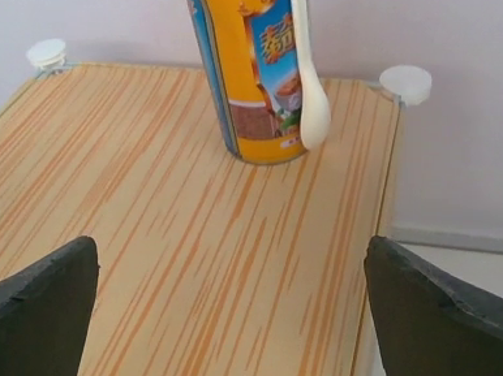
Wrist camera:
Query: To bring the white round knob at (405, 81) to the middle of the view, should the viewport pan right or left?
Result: Right.
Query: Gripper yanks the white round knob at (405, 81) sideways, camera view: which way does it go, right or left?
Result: Left.
